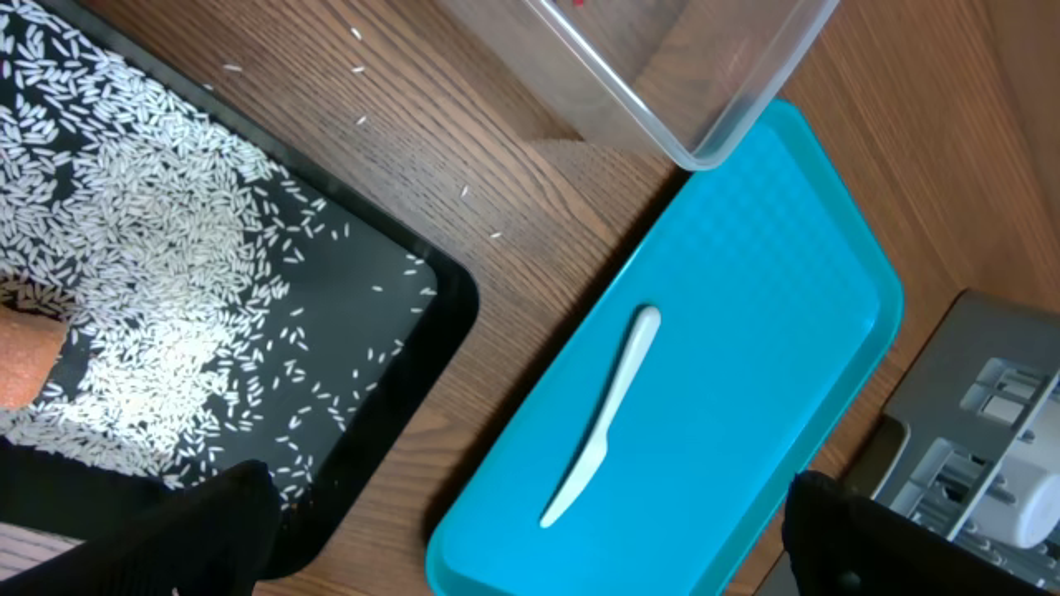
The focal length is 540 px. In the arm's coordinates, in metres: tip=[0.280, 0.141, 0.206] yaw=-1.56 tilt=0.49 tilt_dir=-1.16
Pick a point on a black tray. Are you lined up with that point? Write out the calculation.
Black tray: at (72, 499)
Where the gripper would land: (347, 263)
Gap right in the image ~ -0.127 m
Gap up in the image ~ -0.092 m
Image right, in the arm's axes = (cos(yaw), sin(yaw)) = (cos(-1.56), sin(-1.56)) = (0.011, -1.000)
Image up, in the arm's axes = (-sin(yaw), cos(yaw)) = (1.000, 0.011)
Move = gap right * image right + gap up * image up = -0.127 * (0.011, -1.000) + (-0.092) * (1.000, 0.011) = (-0.093, 0.126) m
Target = tip + move = (0.280, 0.141) + (-0.093, 0.126) = (0.187, 0.267) m
Length of the move = sqrt((-0.093)**2 + 0.126**2) = 0.157 m
Lined up (within 0.02 m)? 0.157 >= 0.02, so no
